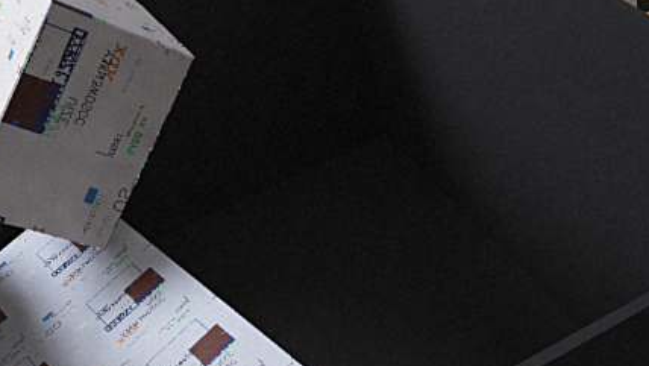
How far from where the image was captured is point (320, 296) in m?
0.61

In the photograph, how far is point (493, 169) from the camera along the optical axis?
57.0 centimetres

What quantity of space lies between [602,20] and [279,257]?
11.90 inches

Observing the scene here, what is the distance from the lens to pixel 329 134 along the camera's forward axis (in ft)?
2.31

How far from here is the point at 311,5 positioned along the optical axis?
0.65m

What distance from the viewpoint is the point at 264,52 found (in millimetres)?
649

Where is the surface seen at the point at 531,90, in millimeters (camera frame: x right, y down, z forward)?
(98, -44, 485)

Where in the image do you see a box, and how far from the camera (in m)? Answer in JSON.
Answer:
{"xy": [50, 90], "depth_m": 0.401}

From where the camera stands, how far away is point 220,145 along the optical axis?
0.67 metres

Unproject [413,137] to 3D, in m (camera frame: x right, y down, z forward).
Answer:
(0.058, -0.030, 0.673)

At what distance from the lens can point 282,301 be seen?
616mm

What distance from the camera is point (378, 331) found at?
1.908ft
